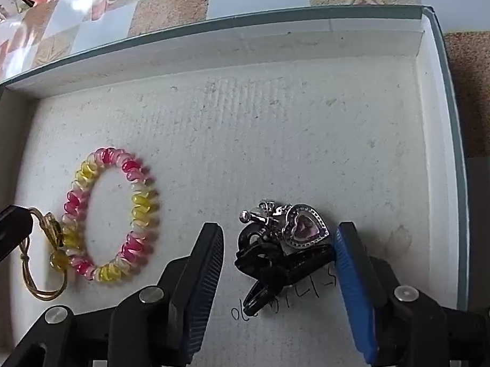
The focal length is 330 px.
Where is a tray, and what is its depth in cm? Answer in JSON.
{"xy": [451, 105], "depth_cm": 10.5}
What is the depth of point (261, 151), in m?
0.149
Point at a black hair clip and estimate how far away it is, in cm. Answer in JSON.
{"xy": [279, 266], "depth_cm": 11.9}
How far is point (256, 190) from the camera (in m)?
0.144
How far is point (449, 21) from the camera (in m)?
0.148
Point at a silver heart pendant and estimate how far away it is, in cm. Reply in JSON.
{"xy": [304, 225], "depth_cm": 13.1}
